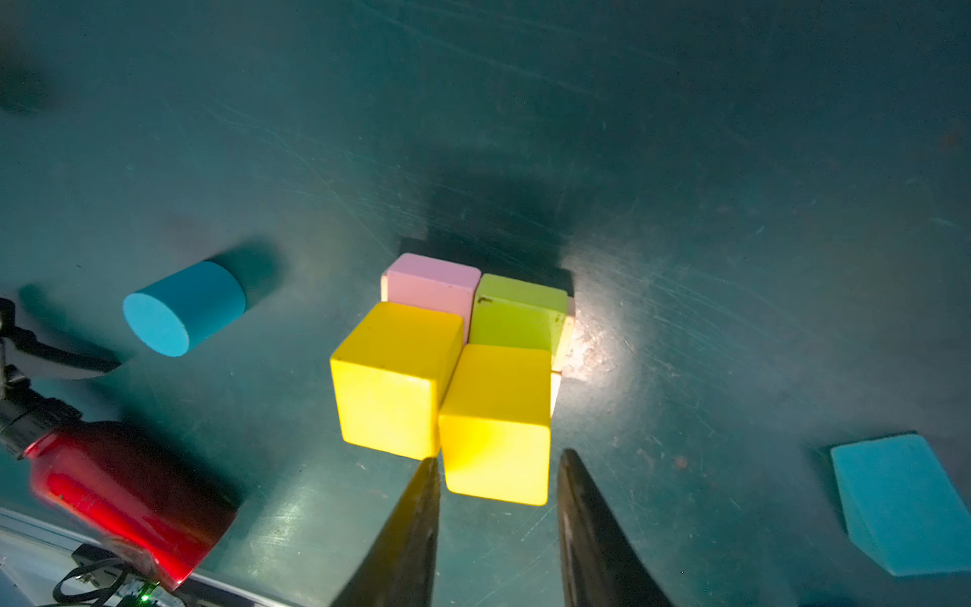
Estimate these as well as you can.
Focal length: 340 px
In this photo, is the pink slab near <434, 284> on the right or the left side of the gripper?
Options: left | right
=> left
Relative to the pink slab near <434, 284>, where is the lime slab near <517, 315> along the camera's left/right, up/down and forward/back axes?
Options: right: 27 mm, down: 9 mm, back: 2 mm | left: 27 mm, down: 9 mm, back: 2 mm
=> right: 27 mm, down: 9 mm, back: 2 mm
